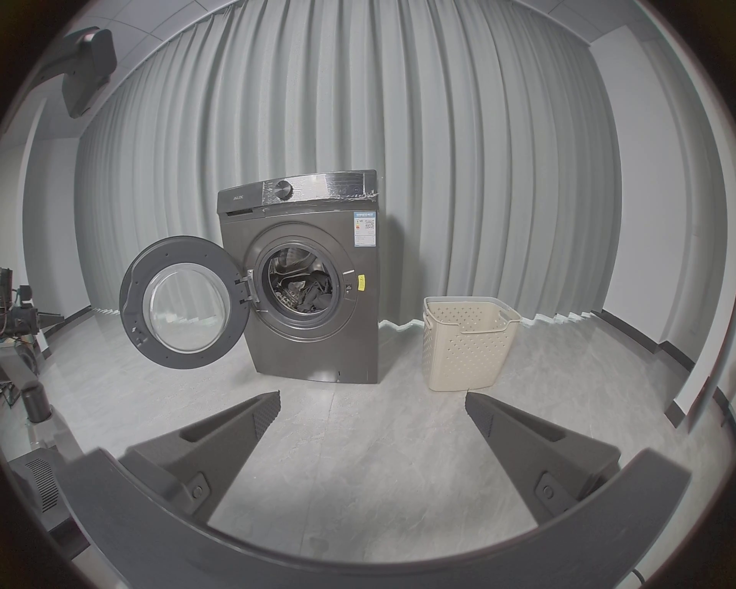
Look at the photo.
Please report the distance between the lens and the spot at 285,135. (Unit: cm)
93.6 centimetres
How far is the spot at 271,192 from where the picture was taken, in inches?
22.4 inches
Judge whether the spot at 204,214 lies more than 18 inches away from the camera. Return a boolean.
true
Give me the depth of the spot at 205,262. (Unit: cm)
53.4 centimetres
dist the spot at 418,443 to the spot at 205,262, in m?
0.928 metres
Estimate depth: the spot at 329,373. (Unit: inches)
32.1 inches
